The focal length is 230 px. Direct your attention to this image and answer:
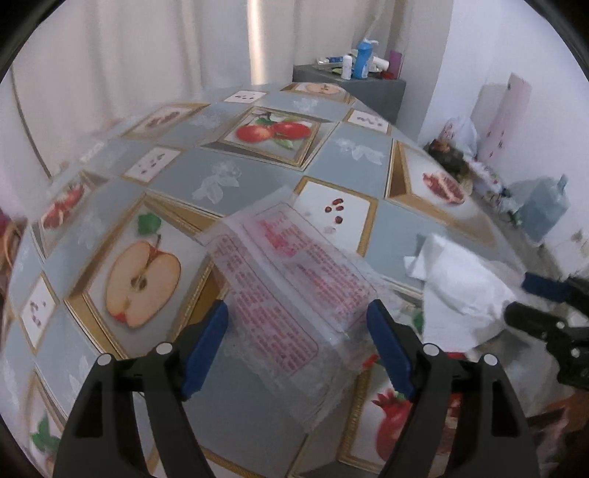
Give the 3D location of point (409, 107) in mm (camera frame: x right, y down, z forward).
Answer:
(675, -823, 1020)

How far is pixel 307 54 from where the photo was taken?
2.649 feet

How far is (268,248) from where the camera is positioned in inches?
5.93

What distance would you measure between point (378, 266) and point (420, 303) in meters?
0.039

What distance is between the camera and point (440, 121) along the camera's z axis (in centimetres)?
102.3

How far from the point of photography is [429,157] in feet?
0.782

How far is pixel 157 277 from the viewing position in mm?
135

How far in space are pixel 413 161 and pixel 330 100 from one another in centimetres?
19.0

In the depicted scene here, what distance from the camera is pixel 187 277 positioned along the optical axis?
0.136 metres

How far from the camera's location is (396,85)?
0.858 m

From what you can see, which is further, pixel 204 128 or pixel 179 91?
pixel 179 91

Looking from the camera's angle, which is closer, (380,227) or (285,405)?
(285,405)

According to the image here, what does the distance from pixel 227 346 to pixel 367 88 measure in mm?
1056

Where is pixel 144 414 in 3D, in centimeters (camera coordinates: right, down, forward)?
(-8.7, 9.8, 8.3)

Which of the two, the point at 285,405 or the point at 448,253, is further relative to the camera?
the point at 448,253

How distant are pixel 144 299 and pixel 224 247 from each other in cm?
6.8

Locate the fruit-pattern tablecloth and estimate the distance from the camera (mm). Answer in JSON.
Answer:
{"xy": [228, 172], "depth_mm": 198}

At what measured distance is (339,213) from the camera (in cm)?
17.1
